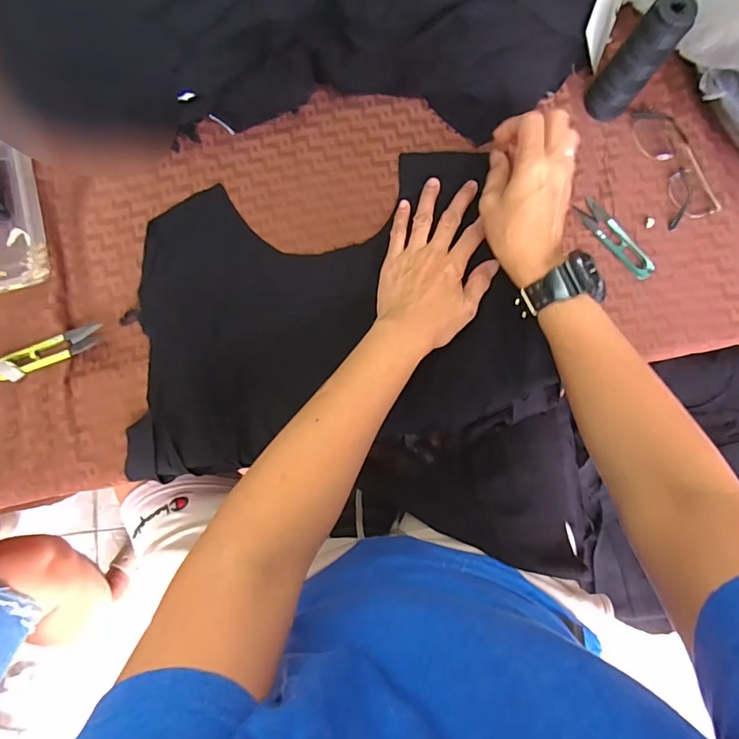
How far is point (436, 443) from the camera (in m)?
0.421
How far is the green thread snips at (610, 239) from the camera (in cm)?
45.8
